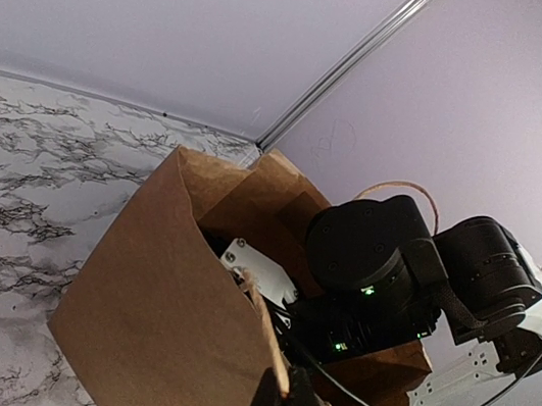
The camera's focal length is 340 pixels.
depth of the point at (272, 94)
roughly 895 mm
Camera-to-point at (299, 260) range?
roughly 313 mm
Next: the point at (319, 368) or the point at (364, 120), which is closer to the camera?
the point at (319, 368)
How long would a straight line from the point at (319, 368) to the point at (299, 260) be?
roughly 108 mm
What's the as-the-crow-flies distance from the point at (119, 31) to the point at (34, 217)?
roughly 386 mm
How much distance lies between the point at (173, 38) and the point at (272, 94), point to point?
roughly 337 mm
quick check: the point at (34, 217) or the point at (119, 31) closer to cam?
the point at (34, 217)
